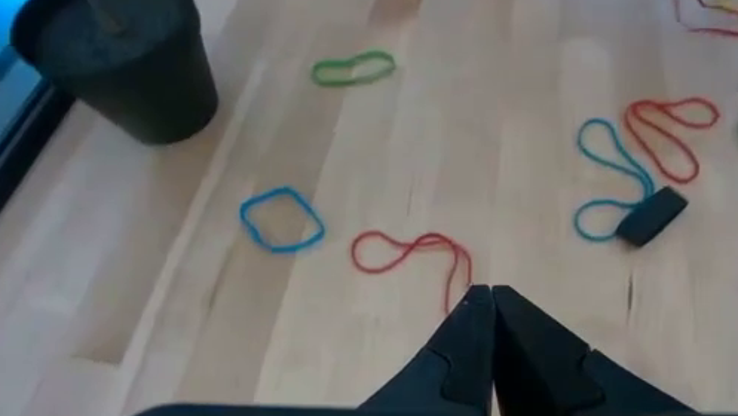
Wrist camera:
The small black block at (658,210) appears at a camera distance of 0.35 meters.
